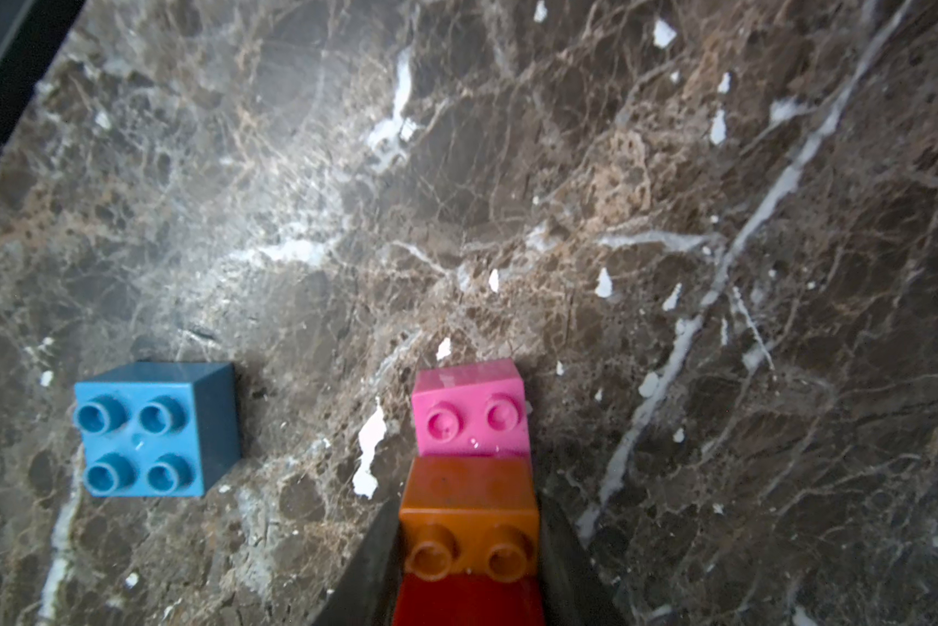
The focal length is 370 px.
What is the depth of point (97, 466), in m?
0.101
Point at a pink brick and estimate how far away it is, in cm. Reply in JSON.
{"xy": [469, 401], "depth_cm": 10.1}
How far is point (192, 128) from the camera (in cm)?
10.8
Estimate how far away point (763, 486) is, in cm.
13.1
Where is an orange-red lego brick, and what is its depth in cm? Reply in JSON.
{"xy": [469, 518], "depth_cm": 8.0}
